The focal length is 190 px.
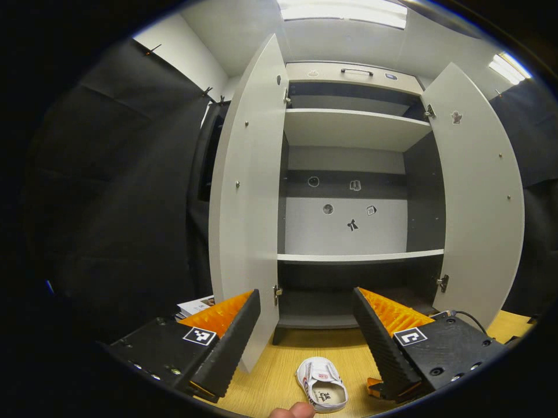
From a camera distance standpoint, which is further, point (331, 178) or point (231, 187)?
point (331, 178)

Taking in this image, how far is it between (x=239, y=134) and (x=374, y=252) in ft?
2.277

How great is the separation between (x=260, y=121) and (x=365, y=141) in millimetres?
512

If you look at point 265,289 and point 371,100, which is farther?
point 371,100

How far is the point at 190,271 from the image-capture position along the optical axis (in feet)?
3.043

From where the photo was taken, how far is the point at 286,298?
0.564 m

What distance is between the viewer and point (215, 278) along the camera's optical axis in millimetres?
175

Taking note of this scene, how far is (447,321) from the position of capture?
0.165 ft

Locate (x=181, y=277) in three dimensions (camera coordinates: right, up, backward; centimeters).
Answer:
(-55.4, -41.2, -85.1)

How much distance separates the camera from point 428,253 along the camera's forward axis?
0.348 m

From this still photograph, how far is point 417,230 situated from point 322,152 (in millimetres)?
504

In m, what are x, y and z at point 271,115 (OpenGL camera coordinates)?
(-0.025, 0.223, -0.346)

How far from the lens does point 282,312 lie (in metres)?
0.464

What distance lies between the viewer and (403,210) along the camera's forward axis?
2.071ft

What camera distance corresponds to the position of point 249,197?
263 mm

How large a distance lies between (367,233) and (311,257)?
37.2 centimetres

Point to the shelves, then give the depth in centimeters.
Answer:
(357, 258), 38.4 centimeters

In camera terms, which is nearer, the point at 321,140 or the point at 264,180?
the point at 264,180
